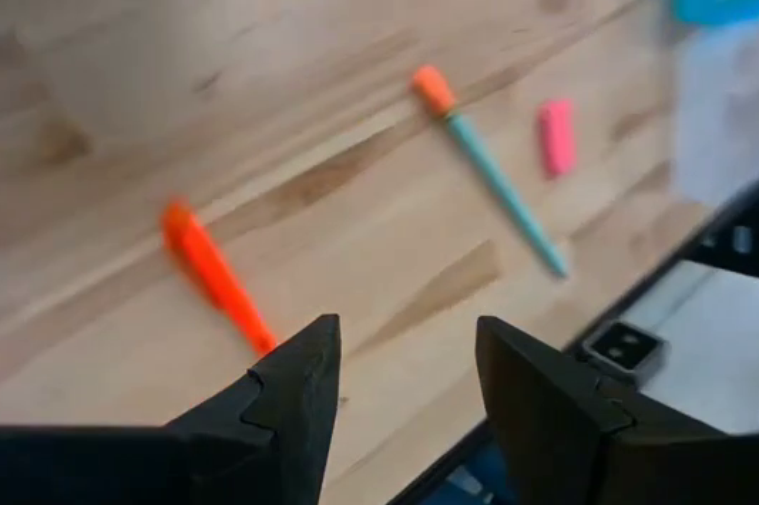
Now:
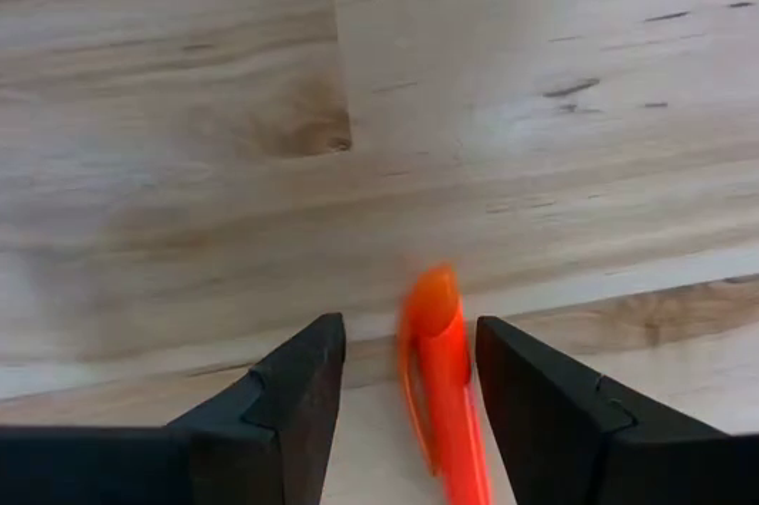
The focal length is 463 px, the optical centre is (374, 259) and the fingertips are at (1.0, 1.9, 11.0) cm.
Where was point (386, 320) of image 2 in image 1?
[155, 239]
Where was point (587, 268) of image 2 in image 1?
[256, 175]
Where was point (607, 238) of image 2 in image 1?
[260, 155]
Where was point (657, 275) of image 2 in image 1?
[294, 167]
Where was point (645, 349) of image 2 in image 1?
[307, 207]
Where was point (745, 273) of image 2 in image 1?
[339, 152]
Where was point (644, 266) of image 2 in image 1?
[287, 164]
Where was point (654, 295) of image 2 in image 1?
[298, 178]
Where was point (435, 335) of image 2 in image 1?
[187, 239]
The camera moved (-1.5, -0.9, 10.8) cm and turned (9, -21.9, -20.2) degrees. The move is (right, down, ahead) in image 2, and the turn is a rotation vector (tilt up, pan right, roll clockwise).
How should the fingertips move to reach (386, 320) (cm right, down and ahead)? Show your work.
Same point in image 1: (155, 239)
Lens distortion: small
Corrected for the turn = (155, 239) rotated by (-9, 21.9, 20.2) degrees = (350, 272)
Parallax in y = 272 - 320 = -48 px
Pixels from centre = 272 - 259 = 13 px
Depth = (focal length * move down - pixels from centre * move ahead) / parallax = (463 * (-0.9) - 13 * 10.8) / (-48) = (-416.7 - 140.4) / (-48) = -557.1 / (-48) = 11.6 cm
Right of the camera = (x - centre x) * depth / focal length = (386 - 374) * 11.6 / 463 = 0.3 cm
Down from the camera = (y - centre y) * depth / focal length = (320 - 259) * 11.6 / 463 = 1.5 cm
Offset = (right, down, depth) - fingertips = (0.3, 1.5, 11.6) - (1.0, 1.9, 11.0) = (-0.7, -0.4, 0.6) cm
Between the fingers? maybe
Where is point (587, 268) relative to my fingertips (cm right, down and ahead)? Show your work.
Same point in image 1: (256, 175)
Lens distortion: small
Corrected for the turn = (256, 175) rotated by (-9, 21.9, 20.2) degrees = (456, 245)
Parallax in x = 456 - 587 = -131 px
Pixels from centre = 456 - 374 = 82 px
Depth = (focal length * move right - pixels from centre * move ahead) / parallax = (463 * (-1.5) - 82 * 10.8) / (-131) = (-694.5 - 885.6) / (-131) = -1580.1 / (-131) = 12.1 cm
Right of the camera = (x - centre x) * depth / focal length = (587 - 374) * 12.1 / 463 = 5.6 cm
Down from the camera = (y - centre y) * depth / focal length = (268 - 259) * 12.1 / 463 = 0.2 cm
Offset = (right, down, depth) - fingertips = (5.6, 0.2, 12.1) - (1.0, 1.9, 11.0) = (4.6, -1.7, 1.1) cm
Between the fingers? no
